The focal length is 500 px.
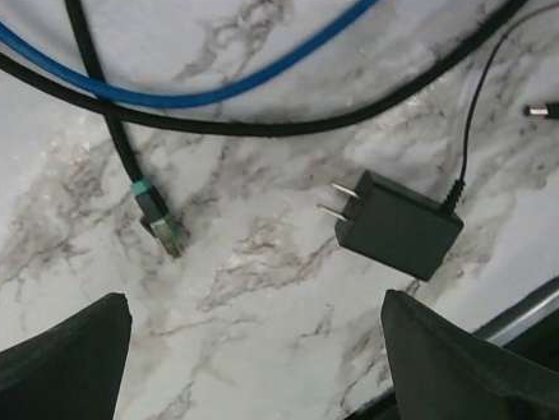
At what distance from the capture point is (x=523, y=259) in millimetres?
266

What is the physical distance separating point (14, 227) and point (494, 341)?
26.8 centimetres

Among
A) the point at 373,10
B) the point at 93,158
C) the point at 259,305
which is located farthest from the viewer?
the point at 259,305

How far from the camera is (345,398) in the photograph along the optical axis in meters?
0.30

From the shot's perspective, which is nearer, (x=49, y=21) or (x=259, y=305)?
(x=49, y=21)

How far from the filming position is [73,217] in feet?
0.84

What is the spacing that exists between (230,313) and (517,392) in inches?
8.41

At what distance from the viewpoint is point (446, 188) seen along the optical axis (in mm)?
251

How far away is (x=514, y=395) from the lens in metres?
0.07

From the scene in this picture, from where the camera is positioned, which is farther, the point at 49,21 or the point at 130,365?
the point at 130,365

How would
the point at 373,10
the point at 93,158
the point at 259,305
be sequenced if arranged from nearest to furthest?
the point at 373,10 → the point at 93,158 → the point at 259,305

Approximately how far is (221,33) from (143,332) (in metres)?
0.16

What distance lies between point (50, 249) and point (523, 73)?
0.25 meters

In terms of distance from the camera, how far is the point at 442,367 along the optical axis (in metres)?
0.10

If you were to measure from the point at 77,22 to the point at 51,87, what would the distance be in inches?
1.20

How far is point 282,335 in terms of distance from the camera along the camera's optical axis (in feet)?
0.92

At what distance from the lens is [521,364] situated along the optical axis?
8.9cm

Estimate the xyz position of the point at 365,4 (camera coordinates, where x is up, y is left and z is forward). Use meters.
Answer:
(0.088, -0.037, 0.219)

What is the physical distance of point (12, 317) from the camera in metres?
0.28

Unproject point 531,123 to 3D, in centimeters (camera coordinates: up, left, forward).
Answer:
(4.1, -12.0, 24.1)

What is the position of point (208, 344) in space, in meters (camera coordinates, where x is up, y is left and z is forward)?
(-0.077, 0.040, 0.282)

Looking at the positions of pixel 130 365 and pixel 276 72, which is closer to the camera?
pixel 276 72

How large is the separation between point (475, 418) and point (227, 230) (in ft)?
0.62
